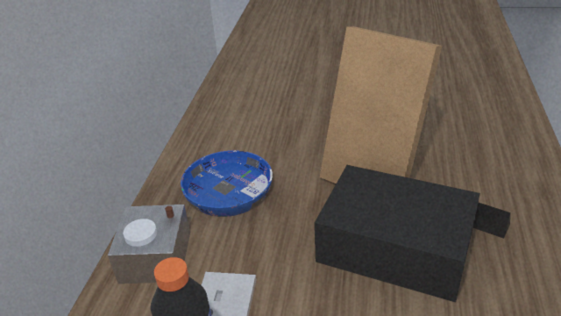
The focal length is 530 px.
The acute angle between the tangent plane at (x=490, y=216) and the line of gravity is 0°.
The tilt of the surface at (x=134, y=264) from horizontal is 90°.
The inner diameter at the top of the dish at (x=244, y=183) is 13.4 centimetres.
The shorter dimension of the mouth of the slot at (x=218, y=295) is 0.8 centimetres.
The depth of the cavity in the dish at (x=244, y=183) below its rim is 1.9 centimetres.
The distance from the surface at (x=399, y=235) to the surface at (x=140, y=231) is 31.8 centimetres.
